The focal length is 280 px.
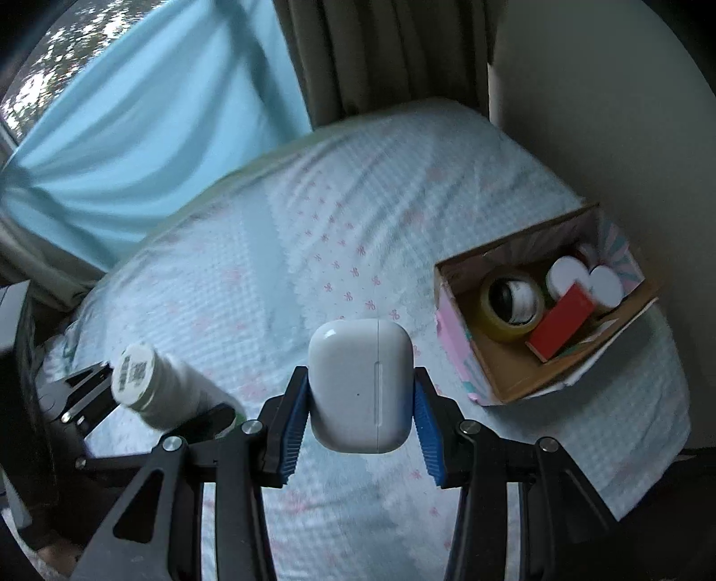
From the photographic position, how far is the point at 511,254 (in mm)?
316

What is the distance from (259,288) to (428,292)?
0.913 feet

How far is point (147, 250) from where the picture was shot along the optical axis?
574 mm

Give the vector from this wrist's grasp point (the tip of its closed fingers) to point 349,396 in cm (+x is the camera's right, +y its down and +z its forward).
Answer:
(-0.5, -0.1, -2.7)

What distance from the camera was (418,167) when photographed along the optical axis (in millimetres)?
482

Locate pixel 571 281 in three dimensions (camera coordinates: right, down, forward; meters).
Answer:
(0.281, -0.032, 0.285)

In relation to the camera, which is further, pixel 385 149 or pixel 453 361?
pixel 385 149

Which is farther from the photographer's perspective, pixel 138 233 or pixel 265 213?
pixel 138 233

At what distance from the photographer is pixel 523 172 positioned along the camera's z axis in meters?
0.427

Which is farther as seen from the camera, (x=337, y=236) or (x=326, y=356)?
(x=337, y=236)

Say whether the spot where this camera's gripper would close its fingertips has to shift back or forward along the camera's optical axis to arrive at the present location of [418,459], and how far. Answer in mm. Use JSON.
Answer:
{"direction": "forward", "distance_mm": 171}

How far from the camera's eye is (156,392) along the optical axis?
10.2 centimetres

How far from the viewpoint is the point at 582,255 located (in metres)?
0.299

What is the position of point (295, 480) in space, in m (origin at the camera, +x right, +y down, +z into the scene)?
(-0.088, 0.241, 0.315)

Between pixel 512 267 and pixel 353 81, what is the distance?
2.044ft

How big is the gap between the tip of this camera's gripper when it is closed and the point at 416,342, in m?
0.247

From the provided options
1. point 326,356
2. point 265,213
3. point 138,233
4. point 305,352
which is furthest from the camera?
point 138,233

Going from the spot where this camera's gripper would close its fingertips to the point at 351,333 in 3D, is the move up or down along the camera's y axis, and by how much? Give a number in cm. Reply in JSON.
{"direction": "up", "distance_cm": 2.5}

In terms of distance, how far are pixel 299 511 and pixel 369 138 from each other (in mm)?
721

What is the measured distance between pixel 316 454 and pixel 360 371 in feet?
0.951

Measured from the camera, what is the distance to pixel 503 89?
0.543 metres

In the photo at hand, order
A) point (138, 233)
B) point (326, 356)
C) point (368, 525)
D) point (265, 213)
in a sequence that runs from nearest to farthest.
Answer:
1. point (326, 356)
2. point (368, 525)
3. point (265, 213)
4. point (138, 233)

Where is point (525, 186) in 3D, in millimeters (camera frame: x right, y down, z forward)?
(314, -225, 417)

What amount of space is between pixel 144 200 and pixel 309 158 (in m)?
0.684

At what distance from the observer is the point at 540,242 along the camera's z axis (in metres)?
0.310

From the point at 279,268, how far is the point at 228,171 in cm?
62.4

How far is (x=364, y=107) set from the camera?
24.93 inches
